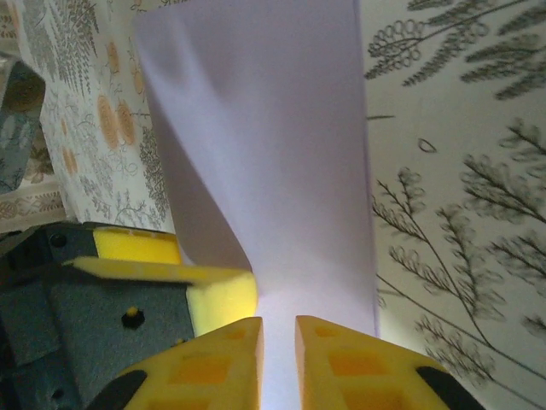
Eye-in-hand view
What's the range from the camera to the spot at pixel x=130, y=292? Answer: 9.0cm
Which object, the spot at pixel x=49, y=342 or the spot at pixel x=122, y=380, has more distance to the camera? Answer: the spot at pixel x=49, y=342
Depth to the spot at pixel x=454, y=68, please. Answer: 6.5cm
